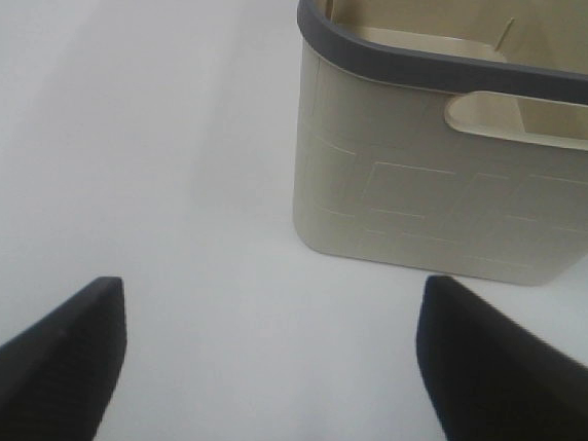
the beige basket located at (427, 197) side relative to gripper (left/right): right
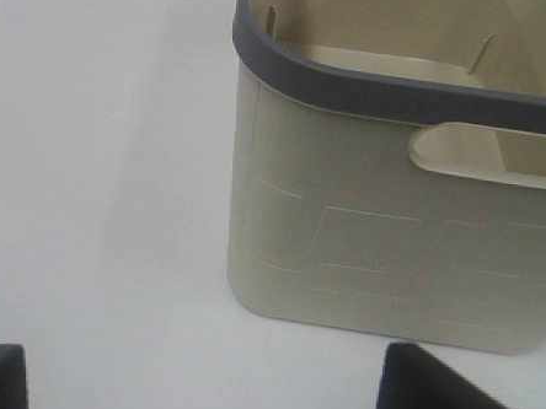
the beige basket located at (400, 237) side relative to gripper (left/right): right
